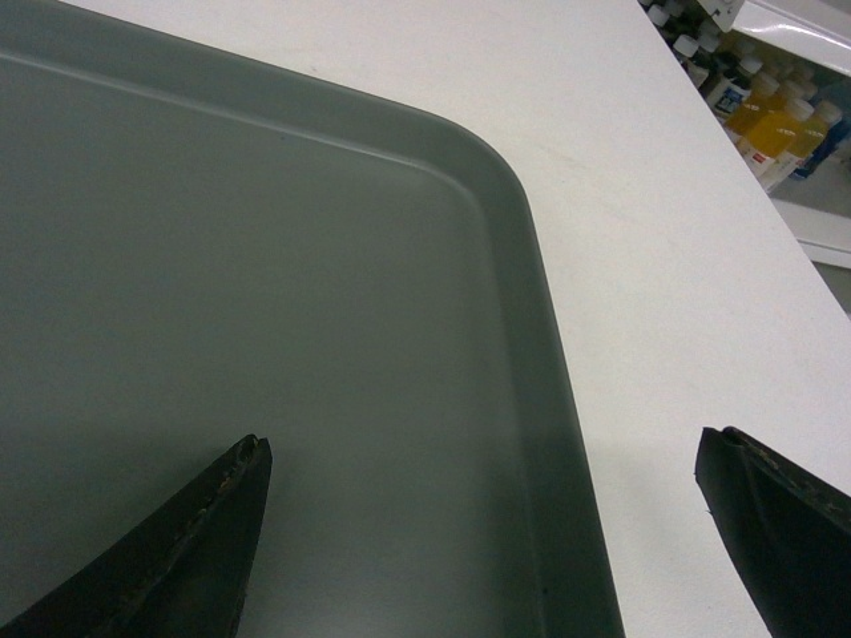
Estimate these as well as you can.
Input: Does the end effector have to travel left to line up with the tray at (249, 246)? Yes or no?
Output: yes
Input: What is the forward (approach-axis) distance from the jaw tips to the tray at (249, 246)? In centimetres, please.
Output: approximately 6.2 cm
